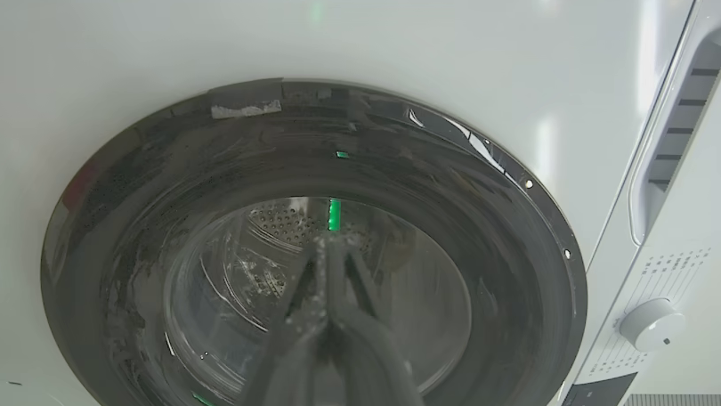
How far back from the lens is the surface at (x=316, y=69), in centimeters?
31.2 centimeters
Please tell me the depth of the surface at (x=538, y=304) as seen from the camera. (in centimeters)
38.2 centimeters
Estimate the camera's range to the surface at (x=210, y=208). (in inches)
14.0 inches
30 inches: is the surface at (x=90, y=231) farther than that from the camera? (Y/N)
N
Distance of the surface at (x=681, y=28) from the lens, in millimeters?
305 millimeters
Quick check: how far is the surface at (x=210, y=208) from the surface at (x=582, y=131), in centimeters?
29.7 centimeters
